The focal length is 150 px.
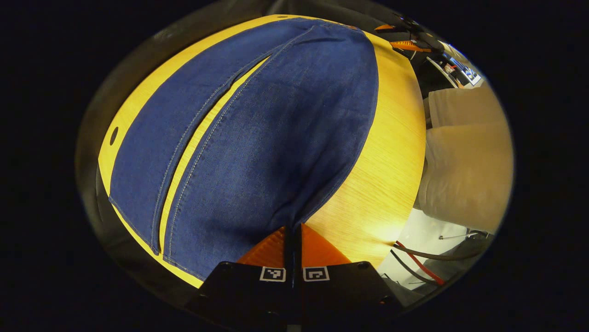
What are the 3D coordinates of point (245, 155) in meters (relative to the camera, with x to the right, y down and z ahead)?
(-0.051, -0.016, 0.147)

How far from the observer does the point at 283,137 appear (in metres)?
0.15

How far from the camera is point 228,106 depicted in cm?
15.8

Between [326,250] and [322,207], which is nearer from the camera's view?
[326,250]

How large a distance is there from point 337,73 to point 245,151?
0.618 ft

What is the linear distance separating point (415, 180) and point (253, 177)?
0.22 meters

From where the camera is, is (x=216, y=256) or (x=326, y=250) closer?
(x=326, y=250)

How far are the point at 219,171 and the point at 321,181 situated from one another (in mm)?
109

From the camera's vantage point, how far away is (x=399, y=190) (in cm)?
15.6

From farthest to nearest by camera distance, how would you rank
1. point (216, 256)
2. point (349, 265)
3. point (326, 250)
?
point (216, 256)
point (326, 250)
point (349, 265)

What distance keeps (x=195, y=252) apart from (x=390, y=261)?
1.41 m

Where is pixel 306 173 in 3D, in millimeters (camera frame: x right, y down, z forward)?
(12, 5, 149)

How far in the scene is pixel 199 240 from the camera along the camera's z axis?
12.7cm

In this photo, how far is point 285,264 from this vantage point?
76 mm

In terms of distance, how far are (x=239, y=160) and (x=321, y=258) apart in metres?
0.13

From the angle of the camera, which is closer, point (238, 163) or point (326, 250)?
point (326, 250)

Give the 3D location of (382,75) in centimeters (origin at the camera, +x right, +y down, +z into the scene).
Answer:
(16.8, -20.2, 18.8)

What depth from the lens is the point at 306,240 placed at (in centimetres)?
10.5

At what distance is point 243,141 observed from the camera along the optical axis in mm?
150

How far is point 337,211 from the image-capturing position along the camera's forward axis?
0.15 meters

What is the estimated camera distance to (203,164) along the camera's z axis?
144mm

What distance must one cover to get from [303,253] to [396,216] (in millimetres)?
144

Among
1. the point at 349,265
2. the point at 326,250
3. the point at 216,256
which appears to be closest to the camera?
the point at 349,265
